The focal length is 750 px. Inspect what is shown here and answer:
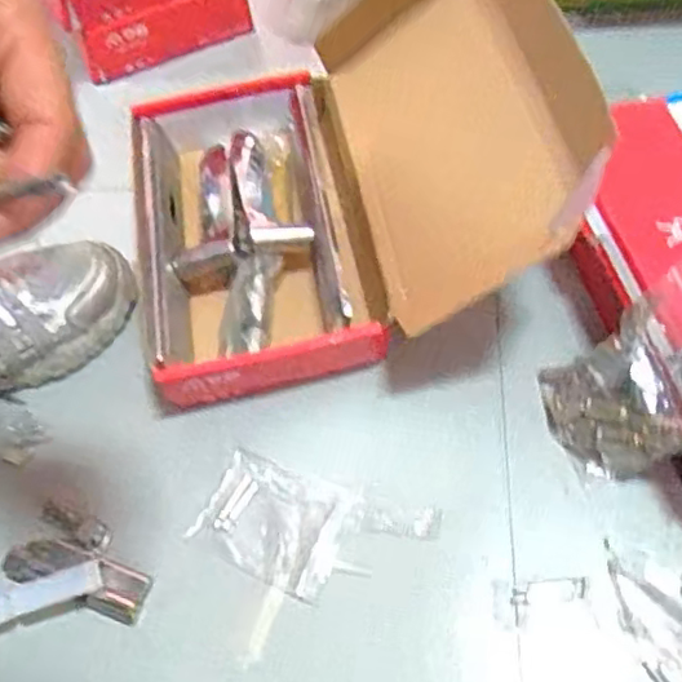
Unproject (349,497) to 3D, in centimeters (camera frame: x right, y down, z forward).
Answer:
(0.6, 10.1, 48.5)

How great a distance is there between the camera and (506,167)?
0.494 meters

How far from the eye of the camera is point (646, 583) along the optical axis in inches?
17.28

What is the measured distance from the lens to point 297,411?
1.712 feet

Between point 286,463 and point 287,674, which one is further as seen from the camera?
point 286,463

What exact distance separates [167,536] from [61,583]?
65mm

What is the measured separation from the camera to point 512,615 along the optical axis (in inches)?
17.56

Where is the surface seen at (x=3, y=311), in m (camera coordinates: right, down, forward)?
(-0.222, -0.019, 0.512)

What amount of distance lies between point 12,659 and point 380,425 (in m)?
0.264

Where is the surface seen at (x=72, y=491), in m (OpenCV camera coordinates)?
(-0.177, 0.100, 0.512)

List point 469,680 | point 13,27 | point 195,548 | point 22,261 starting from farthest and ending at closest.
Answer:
point 22,261 > point 195,548 > point 469,680 > point 13,27

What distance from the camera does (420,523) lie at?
47.6cm

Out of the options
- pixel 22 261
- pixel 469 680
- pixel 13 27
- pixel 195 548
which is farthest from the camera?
pixel 22 261

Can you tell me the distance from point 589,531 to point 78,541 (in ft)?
1.070

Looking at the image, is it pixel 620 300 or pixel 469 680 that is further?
pixel 620 300

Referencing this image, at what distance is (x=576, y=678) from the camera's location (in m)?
0.426

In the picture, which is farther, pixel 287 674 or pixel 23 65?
pixel 287 674

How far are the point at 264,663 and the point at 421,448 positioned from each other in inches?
6.40

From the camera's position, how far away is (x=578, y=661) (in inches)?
16.89

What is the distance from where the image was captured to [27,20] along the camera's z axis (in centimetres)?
20.2

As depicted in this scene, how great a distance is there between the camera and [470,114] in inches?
21.49

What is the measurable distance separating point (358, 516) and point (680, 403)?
0.209 m

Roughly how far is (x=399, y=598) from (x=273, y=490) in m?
0.106
